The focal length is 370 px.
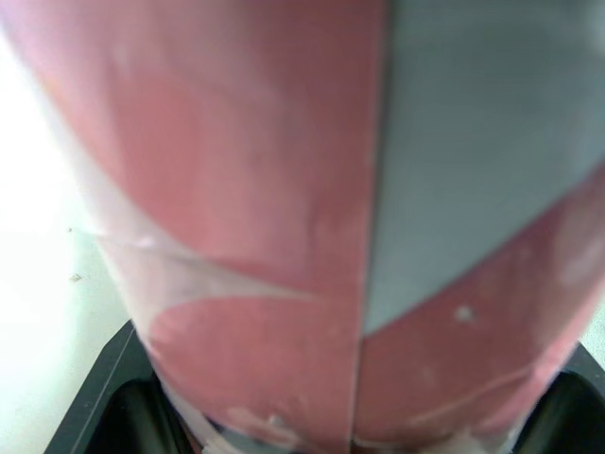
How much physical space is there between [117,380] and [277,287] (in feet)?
0.111

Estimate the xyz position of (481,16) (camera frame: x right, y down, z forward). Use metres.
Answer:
(0.027, -0.032, 0.056)

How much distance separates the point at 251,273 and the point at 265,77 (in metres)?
0.027

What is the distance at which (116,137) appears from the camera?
6.0 centimetres

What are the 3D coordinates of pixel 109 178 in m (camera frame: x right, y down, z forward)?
(-0.034, -0.009, 0.065)

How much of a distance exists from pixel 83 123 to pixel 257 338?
2.18 inches

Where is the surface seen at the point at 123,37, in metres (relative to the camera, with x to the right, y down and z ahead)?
(-0.029, -0.030, 0.058)

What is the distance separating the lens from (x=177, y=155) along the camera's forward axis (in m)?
0.055

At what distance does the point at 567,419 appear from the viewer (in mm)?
61

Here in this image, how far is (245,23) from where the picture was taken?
0.051m

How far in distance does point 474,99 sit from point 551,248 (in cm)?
3.4

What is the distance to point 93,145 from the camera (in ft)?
0.228

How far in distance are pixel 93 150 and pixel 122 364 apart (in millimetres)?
40

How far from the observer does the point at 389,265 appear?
0.052m

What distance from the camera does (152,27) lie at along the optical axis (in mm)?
54

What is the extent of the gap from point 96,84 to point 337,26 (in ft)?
0.140

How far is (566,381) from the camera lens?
6.0cm

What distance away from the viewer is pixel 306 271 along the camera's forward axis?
0.051 m
